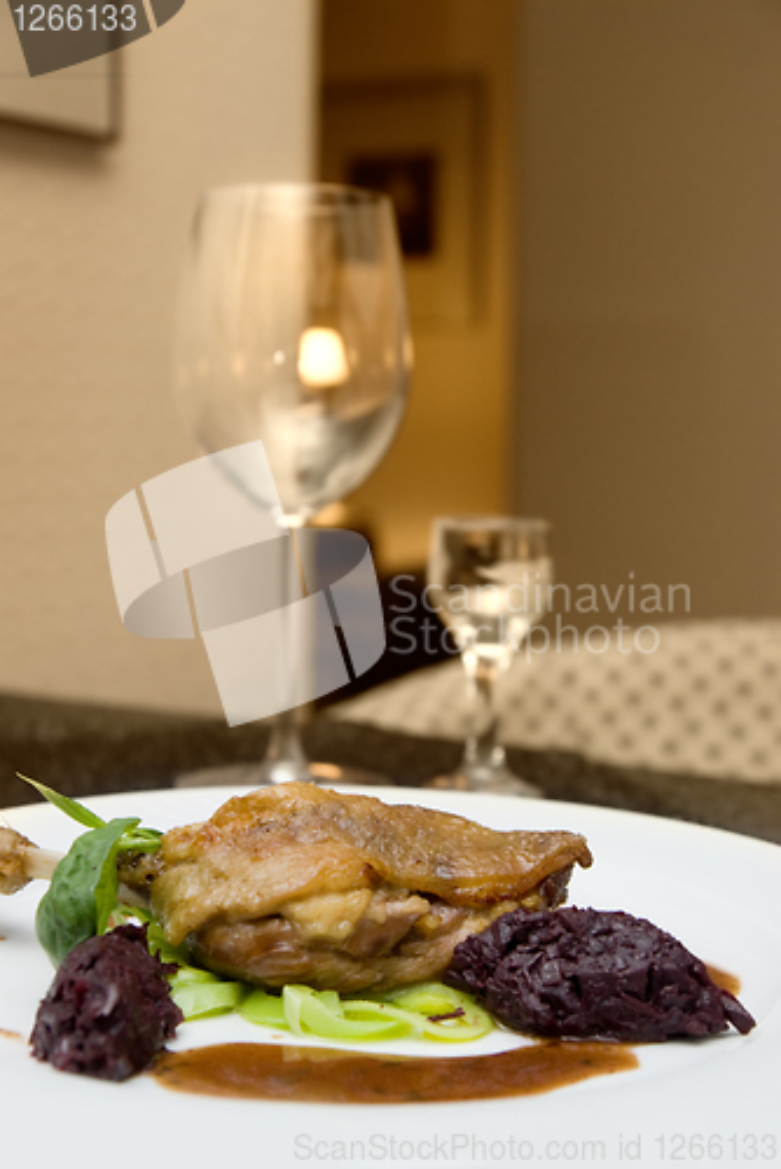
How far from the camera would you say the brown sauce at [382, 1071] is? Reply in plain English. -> The brown sauce at [382, 1071] appears at a camera distance of 42.9 centimetres.
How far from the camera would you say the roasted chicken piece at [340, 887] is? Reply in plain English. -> The roasted chicken piece at [340, 887] appears at a camera distance of 48.8 centimetres.
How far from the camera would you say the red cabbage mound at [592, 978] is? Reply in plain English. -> The red cabbage mound at [592, 978] appears at a camera distance of 46.1 centimetres.
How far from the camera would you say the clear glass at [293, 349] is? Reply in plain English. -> The clear glass at [293, 349] appears at a camera distance of 71.2 centimetres.
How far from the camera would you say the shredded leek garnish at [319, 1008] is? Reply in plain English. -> The shredded leek garnish at [319, 1008] appears at a camera distance of 46.4 centimetres.
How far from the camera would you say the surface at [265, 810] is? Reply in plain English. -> The surface at [265, 810] appears at a camera distance of 51.5 centimetres.
